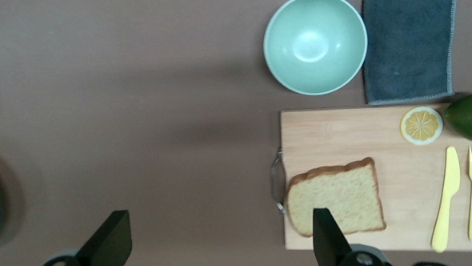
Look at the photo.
(1) Would the gripper still be short of the mint bowl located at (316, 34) after advancing 70 cm in the direction it points?
[A] No
[B] Yes
Solution: [A]
(2) Compared with the jaws, is the cutting board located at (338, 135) on the left or the right?
[A] left
[B] right
Solution: [B]
(3) Find the left/right offset of the mint bowl relative to the tips of the gripper.
[A] left 11.8 cm
[B] right 11.8 cm
Solution: [B]
